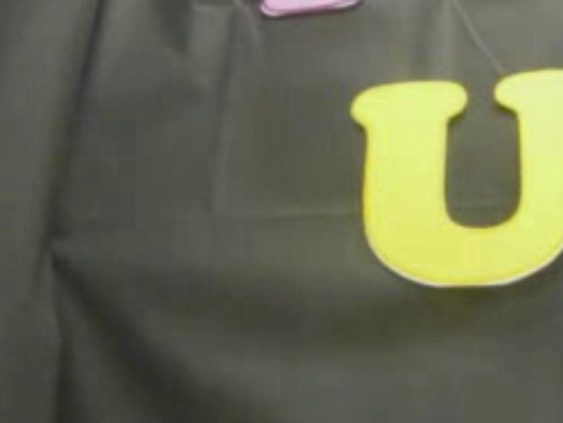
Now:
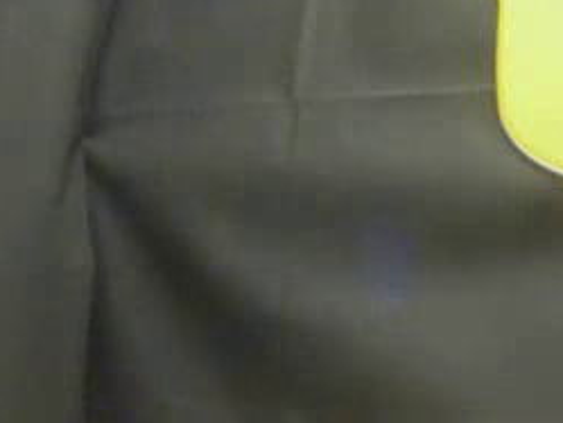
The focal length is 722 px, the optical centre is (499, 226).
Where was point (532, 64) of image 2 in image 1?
[389, 192]
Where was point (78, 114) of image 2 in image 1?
[46, 220]
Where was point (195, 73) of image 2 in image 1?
[135, 191]
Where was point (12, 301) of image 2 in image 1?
out of view
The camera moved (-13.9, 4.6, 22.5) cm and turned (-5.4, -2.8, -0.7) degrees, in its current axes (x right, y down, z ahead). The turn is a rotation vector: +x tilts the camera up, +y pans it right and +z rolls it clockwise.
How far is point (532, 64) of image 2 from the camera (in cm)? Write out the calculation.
In image 1: (389, 192)
Lens distortion: too large to triangulate
Depth by eye: about 78.3 cm
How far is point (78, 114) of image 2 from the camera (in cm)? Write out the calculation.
In image 1: (46, 220)
Lens distortion: too large to triangulate
Depth by eye: about 75.3 cm
